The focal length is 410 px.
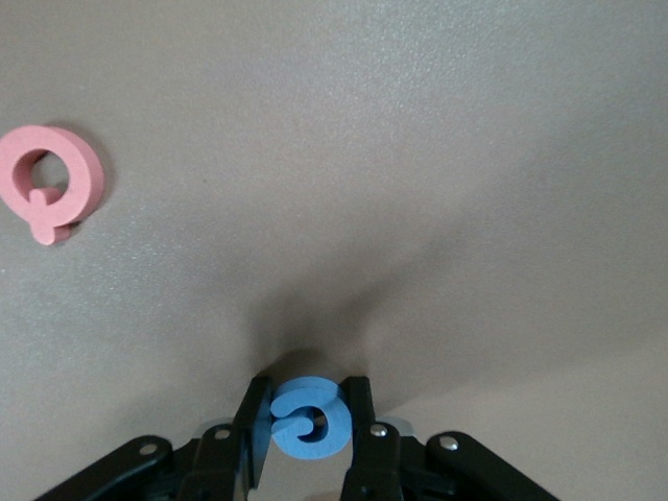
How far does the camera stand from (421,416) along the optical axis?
0.16m

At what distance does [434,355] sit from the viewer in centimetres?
15.4

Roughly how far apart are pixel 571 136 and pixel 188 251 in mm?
140

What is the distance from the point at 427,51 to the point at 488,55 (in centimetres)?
2.0

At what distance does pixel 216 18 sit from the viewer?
0.423ft

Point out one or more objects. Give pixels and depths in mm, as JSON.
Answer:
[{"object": "blue letter", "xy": [305, 422], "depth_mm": 145}]

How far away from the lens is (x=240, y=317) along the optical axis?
5.94 inches

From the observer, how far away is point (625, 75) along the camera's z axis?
0.435ft

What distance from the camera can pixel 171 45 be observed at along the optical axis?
130mm

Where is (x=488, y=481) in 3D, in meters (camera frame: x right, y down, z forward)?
(0.035, 0.053, 0.092)

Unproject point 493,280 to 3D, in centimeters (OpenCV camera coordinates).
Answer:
(5.7, 1.0, 14.8)

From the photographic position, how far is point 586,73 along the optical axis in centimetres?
13.3

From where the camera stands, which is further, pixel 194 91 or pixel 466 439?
pixel 194 91

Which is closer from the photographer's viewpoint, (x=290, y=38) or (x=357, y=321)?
(x=290, y=38)

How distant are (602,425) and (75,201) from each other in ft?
0.70

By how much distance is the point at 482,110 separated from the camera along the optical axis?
0.14 meters

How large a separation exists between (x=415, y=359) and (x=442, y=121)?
87 mm
